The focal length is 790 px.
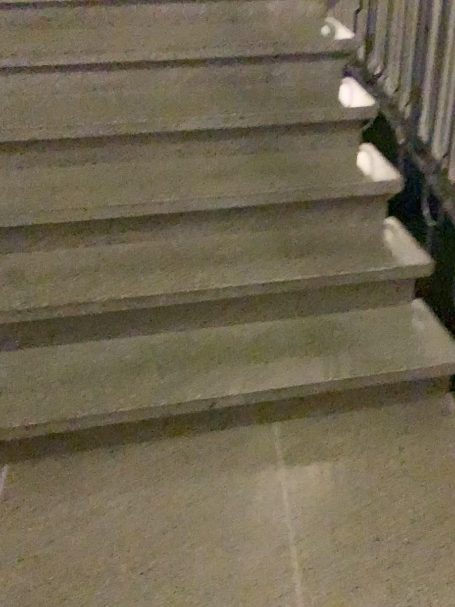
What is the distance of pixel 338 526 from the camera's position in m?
1.89

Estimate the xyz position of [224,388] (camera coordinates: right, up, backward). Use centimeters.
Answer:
(-1, -23, -214)

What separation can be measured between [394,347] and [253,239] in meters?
0.55

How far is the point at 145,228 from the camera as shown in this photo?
253 cm

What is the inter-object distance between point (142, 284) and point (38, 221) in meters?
0.41

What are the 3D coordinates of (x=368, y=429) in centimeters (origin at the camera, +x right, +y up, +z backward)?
(40, -35, -221)

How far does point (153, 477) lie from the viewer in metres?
2.06

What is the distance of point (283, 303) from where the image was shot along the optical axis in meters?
2.45

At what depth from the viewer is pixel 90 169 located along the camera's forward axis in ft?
8.43

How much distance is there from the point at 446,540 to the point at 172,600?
2.16 ft

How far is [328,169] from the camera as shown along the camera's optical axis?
8.61 feet

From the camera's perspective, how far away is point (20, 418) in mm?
2099

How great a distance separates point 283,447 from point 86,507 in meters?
0.54

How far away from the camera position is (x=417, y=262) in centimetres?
244

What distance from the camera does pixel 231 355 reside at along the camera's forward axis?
2.28 metres

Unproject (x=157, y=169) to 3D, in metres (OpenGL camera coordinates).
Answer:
(-0.23, 0.44, -2.59)
